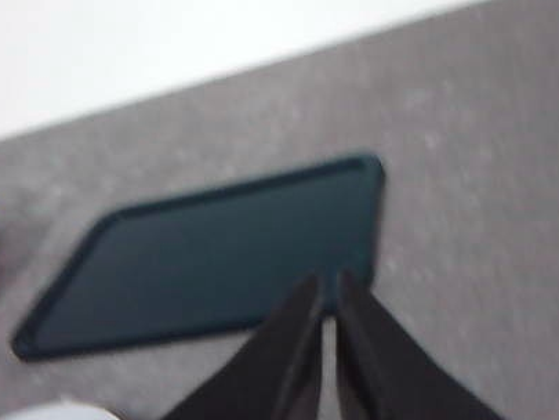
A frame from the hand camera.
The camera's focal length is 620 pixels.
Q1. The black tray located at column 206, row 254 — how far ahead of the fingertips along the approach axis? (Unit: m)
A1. About 0.290 m.

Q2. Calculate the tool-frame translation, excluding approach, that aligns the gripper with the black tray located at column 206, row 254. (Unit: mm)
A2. Left 87 mm and down 169 mm.

